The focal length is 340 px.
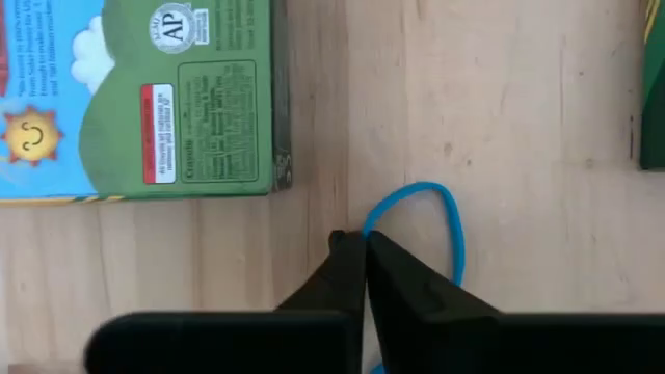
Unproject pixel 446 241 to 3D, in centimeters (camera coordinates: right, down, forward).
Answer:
(3.3, 1.5, 9.9)

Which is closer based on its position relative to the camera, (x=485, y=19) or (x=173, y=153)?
(x=173, y=153)

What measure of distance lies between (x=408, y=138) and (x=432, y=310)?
5.3 centimetres

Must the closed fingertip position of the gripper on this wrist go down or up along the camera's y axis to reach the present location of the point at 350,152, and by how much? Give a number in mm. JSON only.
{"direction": "up", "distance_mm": 30}

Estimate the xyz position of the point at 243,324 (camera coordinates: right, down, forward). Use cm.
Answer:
(-1.0, 1.4, 3.5)

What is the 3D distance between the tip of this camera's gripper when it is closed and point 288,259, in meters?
0.026

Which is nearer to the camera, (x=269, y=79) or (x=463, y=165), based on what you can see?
(x=269, y=79)

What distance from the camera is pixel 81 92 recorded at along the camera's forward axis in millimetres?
74

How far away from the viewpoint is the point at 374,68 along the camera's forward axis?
0.321 feet

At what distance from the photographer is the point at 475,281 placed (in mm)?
99

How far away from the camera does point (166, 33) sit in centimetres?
7.2

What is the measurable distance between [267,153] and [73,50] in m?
0.049

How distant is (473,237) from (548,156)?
3.2 centimetres

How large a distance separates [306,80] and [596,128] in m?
0.085

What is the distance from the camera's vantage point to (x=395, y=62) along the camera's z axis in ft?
0.320

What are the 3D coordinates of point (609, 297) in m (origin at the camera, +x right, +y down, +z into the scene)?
(0.081, 0.032, 0.098)

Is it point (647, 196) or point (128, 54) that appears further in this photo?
point (647, 196)

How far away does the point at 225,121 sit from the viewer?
72 millimetres

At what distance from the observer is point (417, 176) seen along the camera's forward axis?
9.9 centimetres

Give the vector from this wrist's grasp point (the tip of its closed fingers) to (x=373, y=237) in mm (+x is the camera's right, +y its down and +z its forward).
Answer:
(1, -5, -11)

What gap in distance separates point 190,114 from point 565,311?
0.115m

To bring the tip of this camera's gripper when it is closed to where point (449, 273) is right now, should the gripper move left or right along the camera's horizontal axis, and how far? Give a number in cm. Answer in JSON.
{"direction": "right", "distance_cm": 2.4}

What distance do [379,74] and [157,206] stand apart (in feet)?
0.255

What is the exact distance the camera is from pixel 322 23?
9.8 cm

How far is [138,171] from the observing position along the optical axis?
0.074 meters
